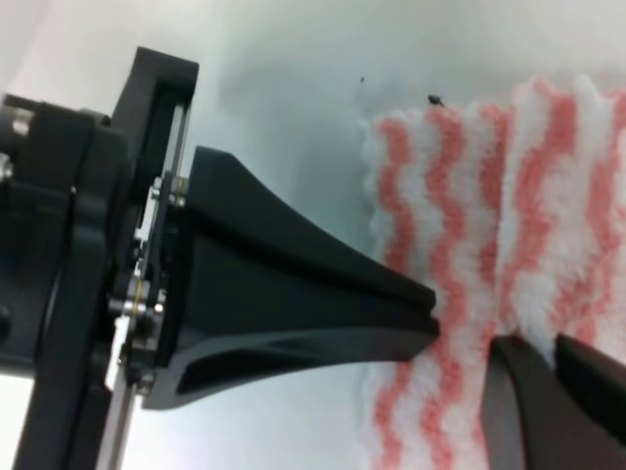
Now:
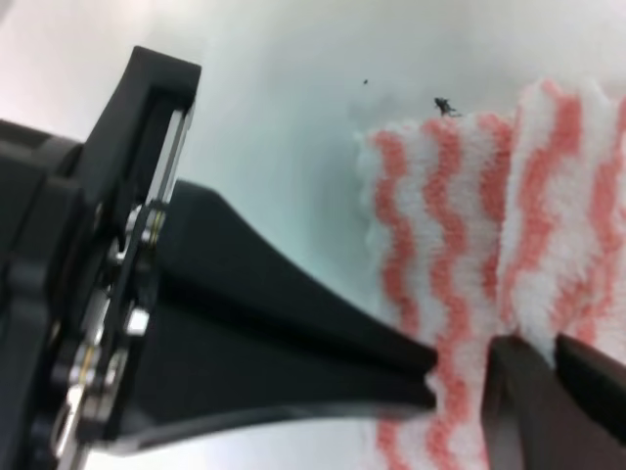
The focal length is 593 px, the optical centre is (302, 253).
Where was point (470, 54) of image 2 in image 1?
[464, 50]
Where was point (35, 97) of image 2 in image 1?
[49, 89]
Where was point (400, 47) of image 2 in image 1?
[398, 43]
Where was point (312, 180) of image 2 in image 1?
[314, 169]
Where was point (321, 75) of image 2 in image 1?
[323, 69]
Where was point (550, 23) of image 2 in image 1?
[538, 21]
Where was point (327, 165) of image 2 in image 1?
[328, 155]
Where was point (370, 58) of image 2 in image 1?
[370, 53]
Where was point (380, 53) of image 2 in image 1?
[380, 49]
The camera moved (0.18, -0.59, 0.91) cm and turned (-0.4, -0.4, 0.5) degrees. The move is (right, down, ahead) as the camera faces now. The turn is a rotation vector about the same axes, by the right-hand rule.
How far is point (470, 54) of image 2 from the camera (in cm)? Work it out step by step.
In image 1: (464, 50)
Lens distortion: small
Without the rotation = (464, 50) rotated by (0.4, 0.4, -0.5) degrees = (467, 44)
Parallax in y = 44 - 54 = -10 px
Pixels from centre = 44 - 253 = -209 px
Depth = (focal length × move down - pixels from centre × move ahead) / parallax = (593 × (-0.59) - (-209) × 0.91) / (-10) = (-349.87 - (-190.19)) / (-10) = -159.68 / (-10) = 16.0 cm
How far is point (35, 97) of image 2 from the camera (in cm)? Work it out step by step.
In image 1: (49, 89)
Lens distortion: small
Without the rotation = (49, 89) rotated by (0.4, 0.4, -0.5) degrees = (52, 87)
Parallax in x = 52 - 35 = 17 px
Pixels from centre = 52 - 302 = -250 px
Depth = (focal length × move right - pixels from centre × move ahead) / parallax = (593 × 0.18 - (-250) × 0.91) / 17 = (106.74 - (-227.5)) / 17 = 334.24 / 17 = 19.7 cm
